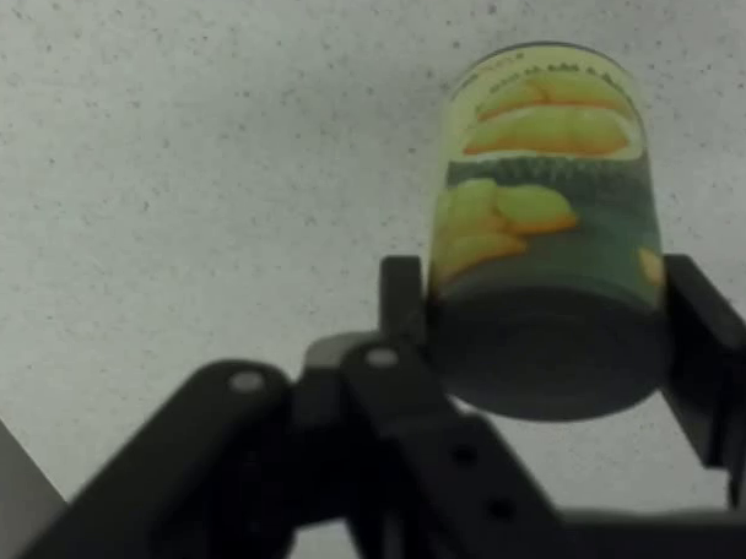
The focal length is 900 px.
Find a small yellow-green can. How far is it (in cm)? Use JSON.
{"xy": [547, 346], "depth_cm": 15.2}
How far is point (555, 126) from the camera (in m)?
0.169
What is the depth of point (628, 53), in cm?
28.0
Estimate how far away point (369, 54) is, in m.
0.293
